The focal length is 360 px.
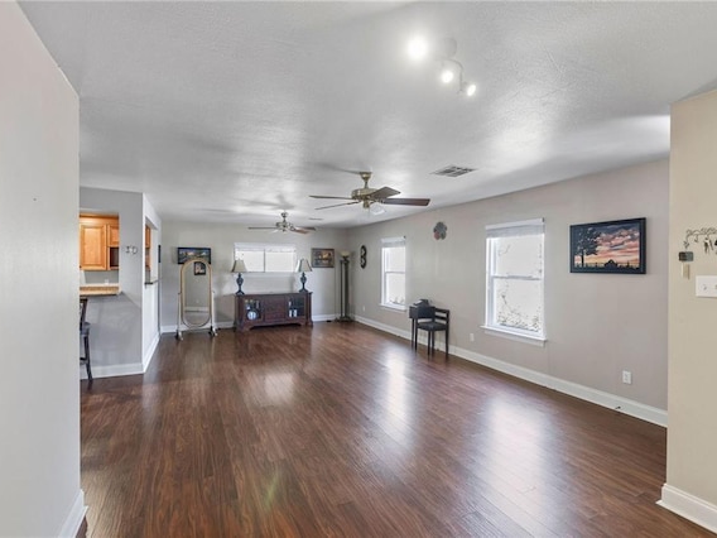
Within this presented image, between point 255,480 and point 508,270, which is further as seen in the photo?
point 508,270

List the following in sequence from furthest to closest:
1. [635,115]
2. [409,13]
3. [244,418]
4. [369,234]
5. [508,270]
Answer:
[369,234], [508,270], [244,418], [635,115], [409,13]

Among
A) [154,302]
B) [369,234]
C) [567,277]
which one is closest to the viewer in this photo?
[567,277]

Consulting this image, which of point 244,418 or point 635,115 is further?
point 244,418

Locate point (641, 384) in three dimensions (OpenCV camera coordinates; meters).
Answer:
(2.67, 1.09, 3.51)

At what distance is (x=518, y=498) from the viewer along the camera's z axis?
2261 millimetres

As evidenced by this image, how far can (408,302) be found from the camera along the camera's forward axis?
23.1ft

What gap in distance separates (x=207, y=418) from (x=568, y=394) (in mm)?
3819

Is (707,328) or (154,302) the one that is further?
(154,302)

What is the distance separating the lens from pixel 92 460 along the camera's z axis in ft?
8.28

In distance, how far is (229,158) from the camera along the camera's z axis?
314 cm

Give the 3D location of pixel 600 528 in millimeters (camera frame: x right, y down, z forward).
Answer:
(1320, 1420, 2022)

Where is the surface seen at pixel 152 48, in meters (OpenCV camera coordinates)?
(-0.90, -0.96, 1.54)

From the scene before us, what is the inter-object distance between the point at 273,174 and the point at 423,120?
1.85m

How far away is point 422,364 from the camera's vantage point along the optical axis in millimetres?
5204

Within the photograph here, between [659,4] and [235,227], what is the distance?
785 cm

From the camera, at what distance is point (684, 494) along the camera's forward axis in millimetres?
2177

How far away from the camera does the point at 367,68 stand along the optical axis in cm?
175

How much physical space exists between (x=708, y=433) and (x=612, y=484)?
2.15 ft

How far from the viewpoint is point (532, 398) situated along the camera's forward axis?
3.96m

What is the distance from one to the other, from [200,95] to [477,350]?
15.8 feet

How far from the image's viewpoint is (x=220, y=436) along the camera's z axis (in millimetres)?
2941

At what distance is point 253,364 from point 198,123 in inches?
143
